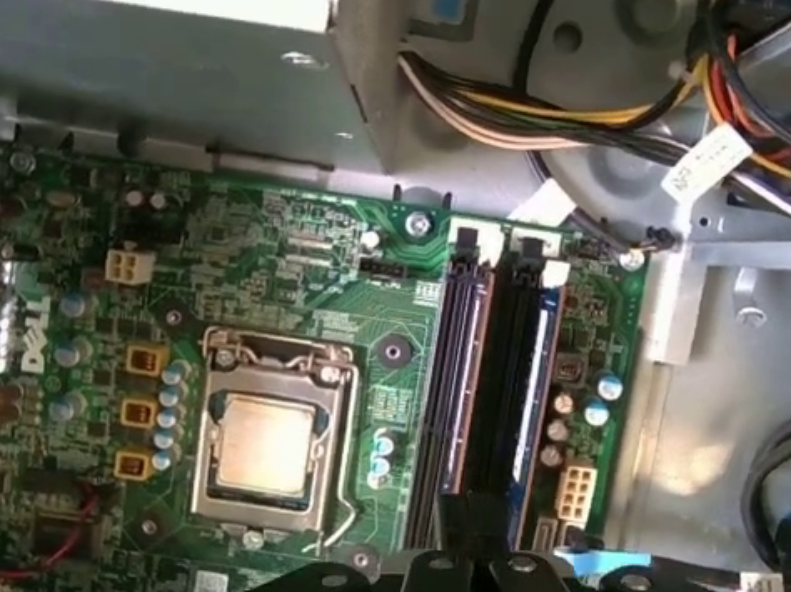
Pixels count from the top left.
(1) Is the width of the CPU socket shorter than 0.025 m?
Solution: No.
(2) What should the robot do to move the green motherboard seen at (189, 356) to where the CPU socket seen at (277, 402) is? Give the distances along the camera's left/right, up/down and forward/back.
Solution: Right: 0.031 m, down: 0.015 m, back: 0.003 m.
